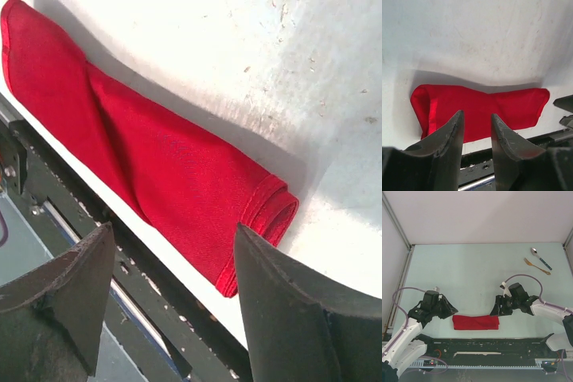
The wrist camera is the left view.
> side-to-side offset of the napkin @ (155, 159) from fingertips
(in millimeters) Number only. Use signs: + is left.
+11
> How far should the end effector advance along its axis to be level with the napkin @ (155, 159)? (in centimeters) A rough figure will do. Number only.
7
